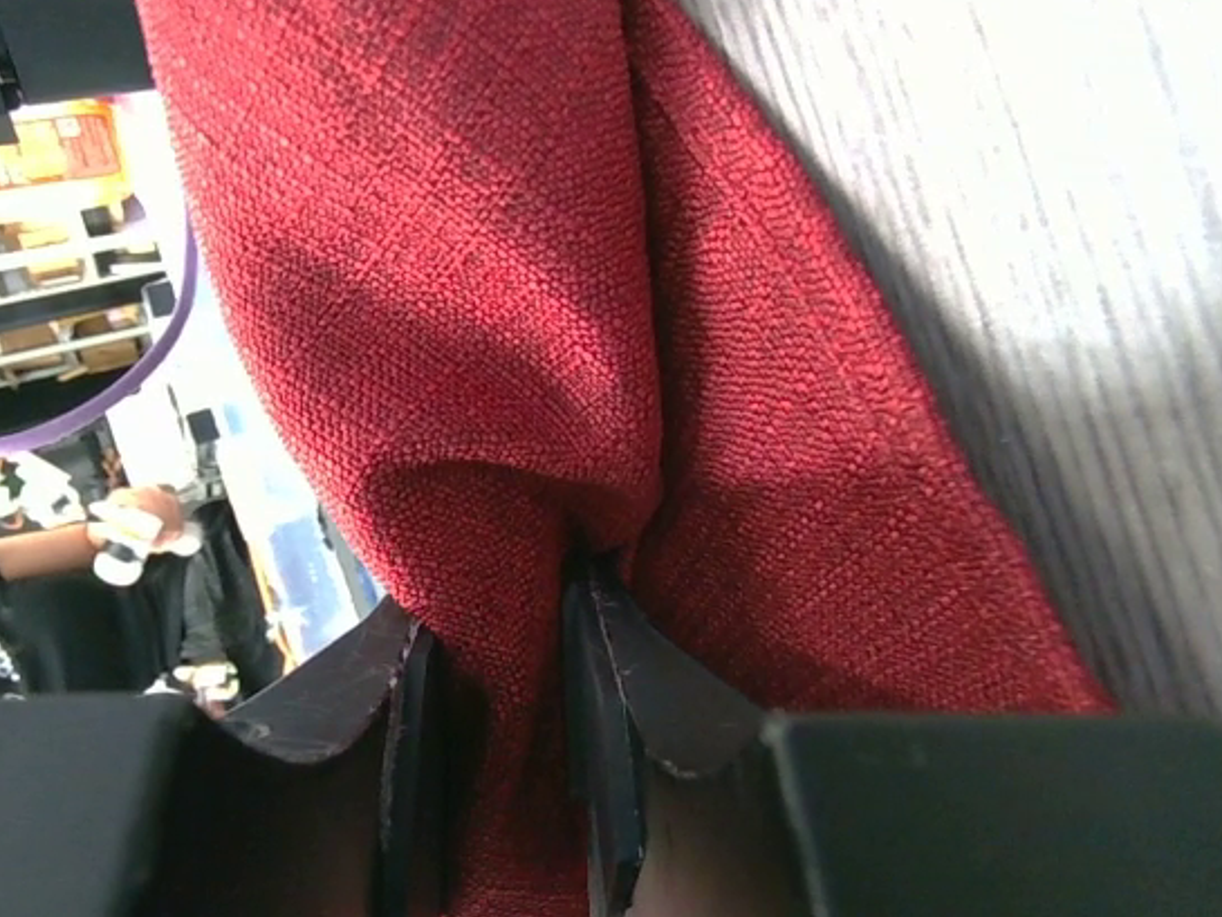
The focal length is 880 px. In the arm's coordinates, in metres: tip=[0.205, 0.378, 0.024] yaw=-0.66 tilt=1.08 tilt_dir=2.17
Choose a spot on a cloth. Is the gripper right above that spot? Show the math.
Cloth: pixel (550, 310)
Spot straight below the gripper: (580, 551)
Error right in the image ~ 0.022 m (measured parallel to the ground, though from here the point appears left of the landing spot)
Error up in the image ~ 0.059 m
Image right, in the arm's axes = (cos(yaw), sin(yaw)) = (cos(-0.66), sin(-0.66)) = (0.790, -0.613)
Image up, in the arm's axes = (-sin(yaw), cos(yaw)) = (0.613, 0.790)
Move = error right * image right + error up * image up = 0.022 * (0.790, -0.613) + 0.059 * (0.613, 0.790) = (0.054, 0.033) m
New position = tip + move = (0.205, 0.378) + (0.054, 0.033) = (0.259, 0.411) m
Length of the move = sqrt(0.054**2 + 0.033**2) = 0.063 m
Lined up (within 0.02 m)? 0.063 >= 0.02, so no
